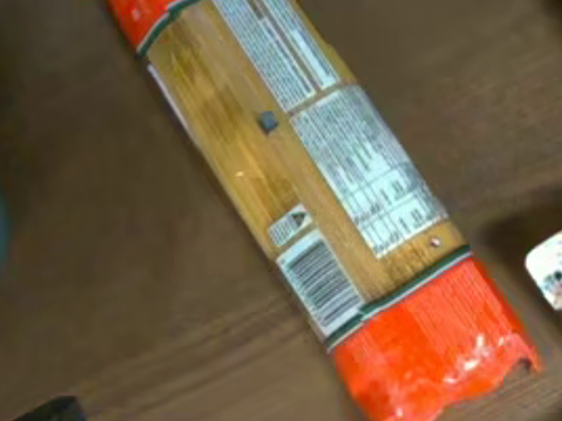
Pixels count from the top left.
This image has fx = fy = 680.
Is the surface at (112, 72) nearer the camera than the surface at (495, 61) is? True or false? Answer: false
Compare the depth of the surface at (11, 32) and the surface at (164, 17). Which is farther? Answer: the surface at (11, 32)
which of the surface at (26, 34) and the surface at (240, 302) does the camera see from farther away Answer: the surface at (26, 34)
